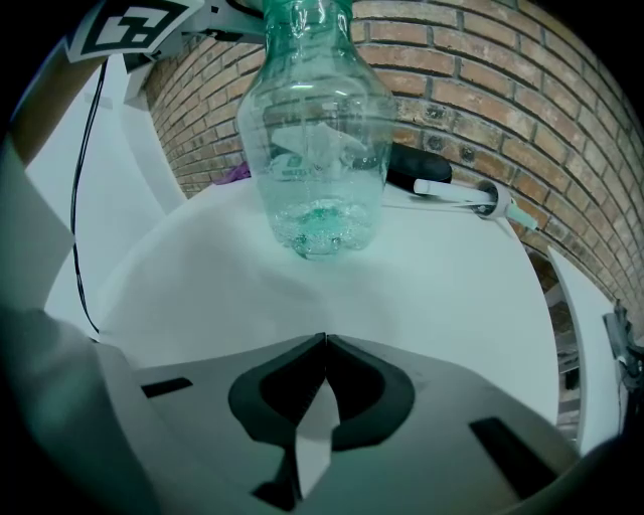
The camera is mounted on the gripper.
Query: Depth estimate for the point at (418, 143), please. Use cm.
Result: 24.4
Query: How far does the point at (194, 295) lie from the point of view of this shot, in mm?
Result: 139
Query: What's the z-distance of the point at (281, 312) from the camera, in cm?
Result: 12.4
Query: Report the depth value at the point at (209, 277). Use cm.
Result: 15.4
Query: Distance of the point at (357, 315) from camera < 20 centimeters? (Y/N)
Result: Y
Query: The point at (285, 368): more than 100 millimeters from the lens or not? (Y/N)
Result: N
